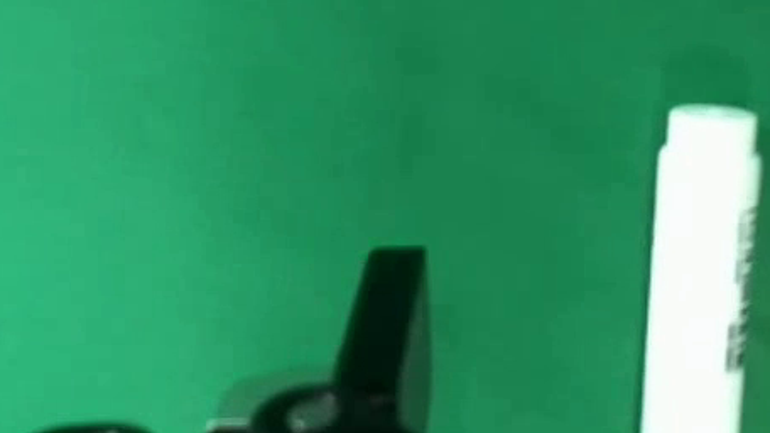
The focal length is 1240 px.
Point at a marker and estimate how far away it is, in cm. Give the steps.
Location: (698, 345)
Endpoints: (646, 338), (742, 346)
Size in pixels = √((742 − 646)² + (346 − 338)²) = 96 px
Physical size ≈ 1.5 cm
Depth = focal length × physical size / size in pixels = 1240 × 1.5 / 96 = 19.4 cm
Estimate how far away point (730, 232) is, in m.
0.187
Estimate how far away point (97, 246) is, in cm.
19.8
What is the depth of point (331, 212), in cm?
19.5
